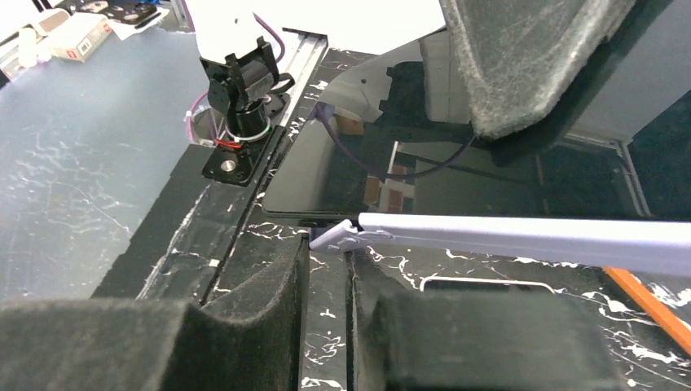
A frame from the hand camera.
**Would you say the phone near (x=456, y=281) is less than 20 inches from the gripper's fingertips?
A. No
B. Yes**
B

